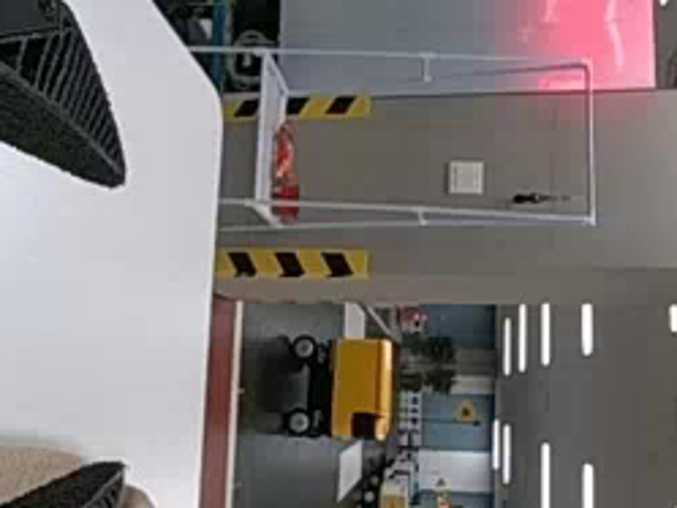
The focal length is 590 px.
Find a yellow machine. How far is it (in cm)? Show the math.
Position in the image: (346, 414)
Endpoints: (339, 435), (342, 340)
Size in pixels = sqrt((342 - 339)**2 + (435 - 340)**2) = 95 px
True size ~ 68.2 cm
Depth = focal length * true size / size in pixels = 590 * 68.2 / 95 = 423.6 cm
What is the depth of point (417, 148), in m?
2.26
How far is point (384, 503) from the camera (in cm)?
858.1
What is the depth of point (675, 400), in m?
4.02
